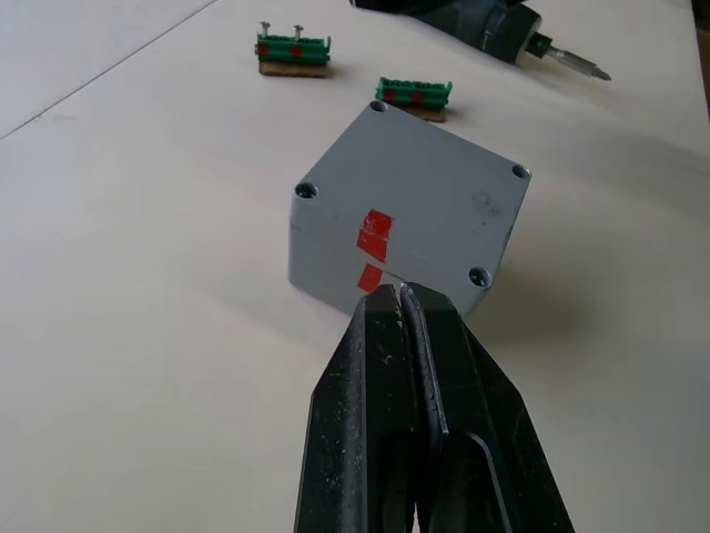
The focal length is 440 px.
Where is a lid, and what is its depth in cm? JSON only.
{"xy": [427, 183], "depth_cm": 17.3}
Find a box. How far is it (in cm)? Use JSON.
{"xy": [366, 261], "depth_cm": 16.5}
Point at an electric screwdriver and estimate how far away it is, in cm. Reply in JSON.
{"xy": [488, 24], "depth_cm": 32.8}
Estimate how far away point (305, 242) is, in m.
0.17
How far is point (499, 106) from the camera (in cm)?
31.0
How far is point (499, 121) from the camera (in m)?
0.30
